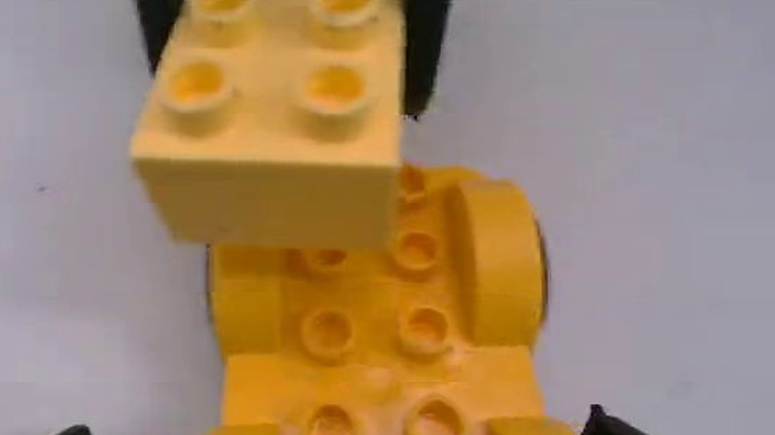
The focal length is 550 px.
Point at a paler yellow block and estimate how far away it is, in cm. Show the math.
Position in the image: (266, 139)
Edges: (142, 109), (401, 115)
Size in pixels = √((401 - 142)² + (115 - 109)²) = 259 px
Actual size ≈ 3.2 cm
Distance = focal length × actual size / size in pixels = 550 × 3.2 / 259 = 6.8 cm
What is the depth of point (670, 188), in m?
0.138
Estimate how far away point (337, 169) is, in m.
0.064
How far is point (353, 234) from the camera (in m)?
0.074
